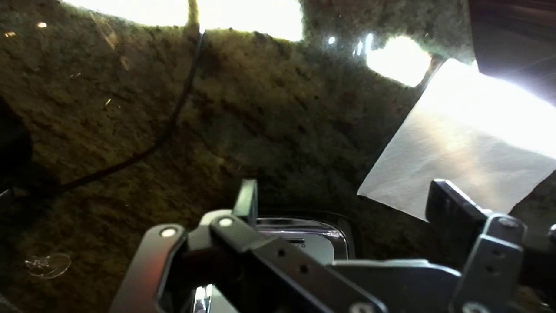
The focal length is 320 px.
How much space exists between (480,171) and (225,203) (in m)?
0.259

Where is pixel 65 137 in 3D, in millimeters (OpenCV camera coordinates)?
(-210, -20, 312)

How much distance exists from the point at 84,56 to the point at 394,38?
0.844 feet

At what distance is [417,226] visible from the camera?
35.2 cm

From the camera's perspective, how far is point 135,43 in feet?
0.866

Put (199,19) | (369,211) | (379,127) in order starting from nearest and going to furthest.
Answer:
(199,19), (379,127), (369,211)

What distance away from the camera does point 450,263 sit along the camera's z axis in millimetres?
380

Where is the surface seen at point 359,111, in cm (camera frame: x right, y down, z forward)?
(7.2, -4.2, 28.6)

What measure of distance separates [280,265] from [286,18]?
0.704 feet

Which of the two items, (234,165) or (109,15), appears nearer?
(109,15)

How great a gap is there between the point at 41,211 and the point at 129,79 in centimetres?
20.7

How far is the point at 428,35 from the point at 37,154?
0.381m

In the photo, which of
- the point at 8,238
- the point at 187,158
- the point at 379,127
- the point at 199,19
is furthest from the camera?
the point at 8,238

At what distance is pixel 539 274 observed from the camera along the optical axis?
0.370 ft

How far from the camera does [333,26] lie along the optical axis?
0.252 metres

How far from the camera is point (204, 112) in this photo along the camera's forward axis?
0.962 ft

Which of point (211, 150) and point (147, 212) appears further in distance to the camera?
point (147, 212)

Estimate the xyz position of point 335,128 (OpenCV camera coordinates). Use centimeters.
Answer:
(5.1, -2.7, 29.6)

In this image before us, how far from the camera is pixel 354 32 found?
0.832ft

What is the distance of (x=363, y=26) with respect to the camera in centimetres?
25.1

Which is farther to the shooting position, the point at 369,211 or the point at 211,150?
the point at 369,211

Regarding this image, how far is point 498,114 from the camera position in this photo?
0.280 m

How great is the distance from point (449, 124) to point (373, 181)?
8.6 centimetres
